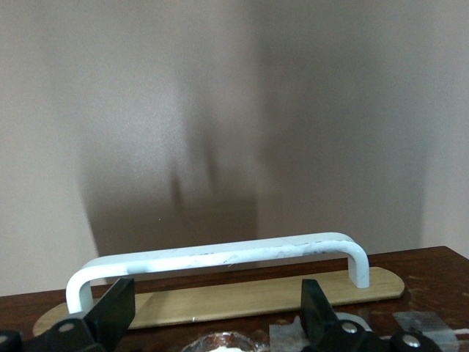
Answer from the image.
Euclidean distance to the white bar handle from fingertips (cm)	6.7
